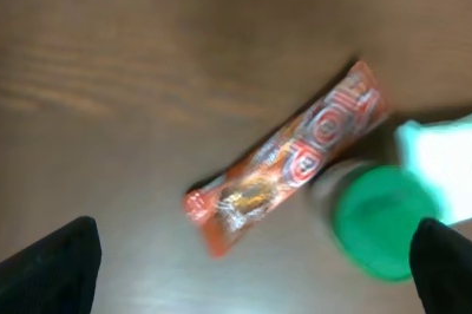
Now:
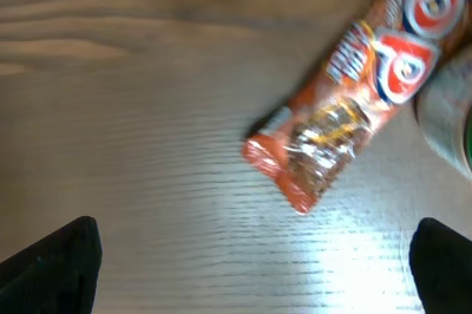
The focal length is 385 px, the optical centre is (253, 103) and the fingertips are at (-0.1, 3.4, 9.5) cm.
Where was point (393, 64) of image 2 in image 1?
[296, 160]
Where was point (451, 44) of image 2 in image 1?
[334, 154]
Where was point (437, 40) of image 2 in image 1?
[325, 149]
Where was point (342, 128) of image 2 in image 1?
[255, 197]
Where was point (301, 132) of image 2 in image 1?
[227, 196]
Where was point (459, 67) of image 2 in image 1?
[334, 168]
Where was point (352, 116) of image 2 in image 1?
[263, 190]
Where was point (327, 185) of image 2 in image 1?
[238, 238]
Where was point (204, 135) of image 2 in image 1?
[157, 185]
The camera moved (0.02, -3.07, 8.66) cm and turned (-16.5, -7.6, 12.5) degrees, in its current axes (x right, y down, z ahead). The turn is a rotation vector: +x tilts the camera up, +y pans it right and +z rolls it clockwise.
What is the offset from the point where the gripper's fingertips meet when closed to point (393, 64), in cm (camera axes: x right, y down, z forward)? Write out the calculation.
Match in image 1: (296, 160)
Lens distortion: small
Corrected for the turn = (296, 160) rotated by (16.5, 7.6, -12.5) degrees = (348, 32)
Parallax in x = 348 − 393 = -45 px
Pixels from centre = 348 − 253 = 95 px
Depth = (focal length × move right − pixels from centre × move ahead) / parallax = (385 × 0.02 − 95 × 8.66) / (-45) = (7.7 − 822.7) / (-45) = -815 / (-45) = 18.1 cm
Right of the camera = (x − centre x) × depth / focal length = (393 − 253) × 18.1 / 385 = 6.6 cm
Down from the camera = (y − centre y) × depth / focal length = (64 − 103) × 18.1 / 385 = -1.8 cm
From the fingertips = (right, down, depth) − fingertips = (6.6, -1.8, 18.1) − (-0.1, 3.4, 9.5) = (6.7, -5.2, 8.6) cm
If I closed now, would that point be between the fingertips? no
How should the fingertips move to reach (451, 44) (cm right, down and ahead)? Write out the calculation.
Match in image 1: (334, 154)
Lens distortion: small
Corrected for the turn = (334, 154) rotated by (16.5, 7.6, -12.5) degrees = (388, 17)
Parallax in x = 388 − 451 = -63 px
Pixels from centre = 388 − 253 = 135 px
Depth = (focal length × move right − pixels from centre × move ahead) / parallax = (385 × 0.02 − 135 × 8.66) / (-63) = (7.7 − 1169.1) / (-63) = -1161.4 / (-63) = 18.4 cm
Right of the camera = (x − centre x) × depth / focal length = (451 − 253) × 18.4 / 385 = 9.5 cm
Down from the camera = (y − centre y) × depth / focal length = (44 − 103) × 18.4 / 385 = -2.8 cm
From the fingertips = (right, down, depth) − fingertips = (9.5, -2.8, 18.4) − (-0.1, 3.4, 9.5) = (9.6, -6.2, 8.9) cm
If I closed now, would that point be between the fingertips? no
